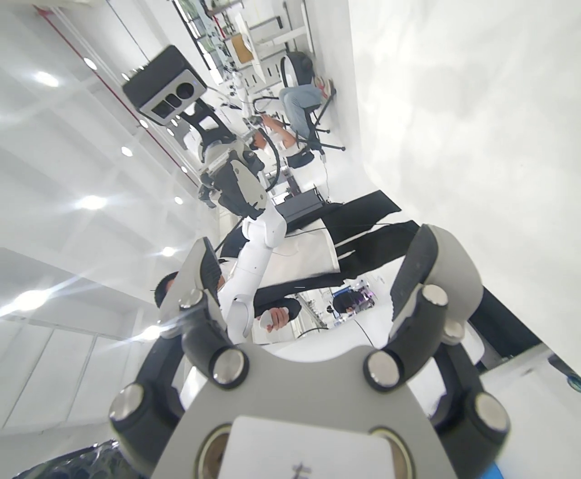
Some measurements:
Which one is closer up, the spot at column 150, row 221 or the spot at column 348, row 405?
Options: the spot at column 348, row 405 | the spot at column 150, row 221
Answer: the spot at column 348, row 405
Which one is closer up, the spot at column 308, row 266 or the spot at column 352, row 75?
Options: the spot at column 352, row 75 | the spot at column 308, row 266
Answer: the spot at column 308, row 266
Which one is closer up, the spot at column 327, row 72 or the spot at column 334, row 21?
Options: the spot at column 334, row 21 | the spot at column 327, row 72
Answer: the spot at column 334, row 21
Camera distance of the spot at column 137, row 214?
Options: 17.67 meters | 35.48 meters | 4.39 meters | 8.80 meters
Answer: 4.39 meters
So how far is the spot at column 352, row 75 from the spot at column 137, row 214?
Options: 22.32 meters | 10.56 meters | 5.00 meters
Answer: 5.00 meters
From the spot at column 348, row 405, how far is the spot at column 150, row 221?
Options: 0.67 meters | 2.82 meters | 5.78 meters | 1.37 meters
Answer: 5.78 meters
